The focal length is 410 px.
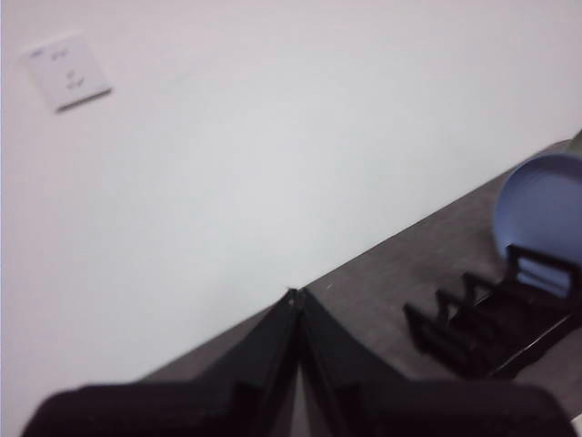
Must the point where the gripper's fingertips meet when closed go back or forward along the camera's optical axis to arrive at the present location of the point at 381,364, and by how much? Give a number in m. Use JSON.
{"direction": "back", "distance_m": 0.048}

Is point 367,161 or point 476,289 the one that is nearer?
point 476,289

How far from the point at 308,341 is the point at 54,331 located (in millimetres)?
730

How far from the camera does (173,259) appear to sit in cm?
73.7

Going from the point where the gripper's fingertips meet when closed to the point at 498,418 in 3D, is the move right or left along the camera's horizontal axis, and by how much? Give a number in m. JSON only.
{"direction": "right", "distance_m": 0.025}

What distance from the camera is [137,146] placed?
26.52 inches

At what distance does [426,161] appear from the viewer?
0.911 metres

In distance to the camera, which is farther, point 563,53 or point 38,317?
point 563,53

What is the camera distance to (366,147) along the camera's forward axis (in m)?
0.843

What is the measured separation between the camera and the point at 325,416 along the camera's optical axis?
83 millimetres

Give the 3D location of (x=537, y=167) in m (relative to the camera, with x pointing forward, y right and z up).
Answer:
(0.586, 0.339, 0.073)

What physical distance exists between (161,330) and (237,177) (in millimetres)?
314

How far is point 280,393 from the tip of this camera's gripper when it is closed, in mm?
43

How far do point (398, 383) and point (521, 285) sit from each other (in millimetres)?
620

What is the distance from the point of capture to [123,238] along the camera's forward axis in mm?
695

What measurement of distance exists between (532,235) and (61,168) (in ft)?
2.344

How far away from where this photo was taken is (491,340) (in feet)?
1.712

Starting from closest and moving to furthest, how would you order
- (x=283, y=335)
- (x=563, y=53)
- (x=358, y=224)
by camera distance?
(x=283, y=335), (x=358, y=224), (x=563, y=53)

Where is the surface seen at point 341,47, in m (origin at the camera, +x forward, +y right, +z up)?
(0.773, 0.082, 0.320)

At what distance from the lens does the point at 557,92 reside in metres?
1.019

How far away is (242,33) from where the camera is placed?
0.698m

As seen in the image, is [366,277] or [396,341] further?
[366,277]

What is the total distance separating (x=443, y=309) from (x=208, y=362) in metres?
0.410

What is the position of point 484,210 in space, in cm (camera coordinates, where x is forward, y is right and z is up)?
(87.6, 39.4, 1.8)

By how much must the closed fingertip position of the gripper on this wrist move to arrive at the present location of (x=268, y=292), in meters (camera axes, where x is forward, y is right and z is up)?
(0.698, -0.058, -0.121)

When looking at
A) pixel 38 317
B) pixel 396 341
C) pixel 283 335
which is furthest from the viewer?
pixel 38 317

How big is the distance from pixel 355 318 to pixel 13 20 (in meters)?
0.679
